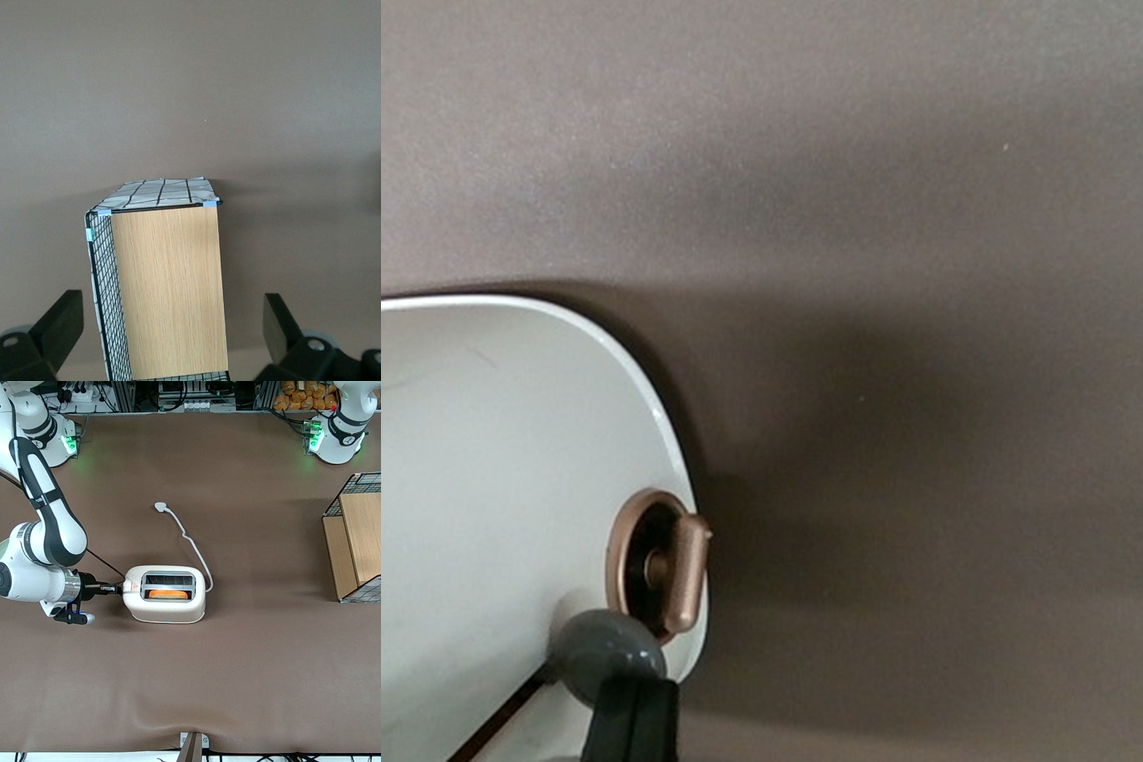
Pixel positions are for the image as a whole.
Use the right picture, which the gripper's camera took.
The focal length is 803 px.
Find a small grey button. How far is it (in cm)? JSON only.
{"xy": [608, 648], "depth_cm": 15.5}
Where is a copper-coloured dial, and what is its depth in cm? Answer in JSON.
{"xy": [664, 565], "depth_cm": 19.3}
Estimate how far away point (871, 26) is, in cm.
17.4
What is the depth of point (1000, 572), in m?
0.210
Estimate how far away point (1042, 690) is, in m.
0.218
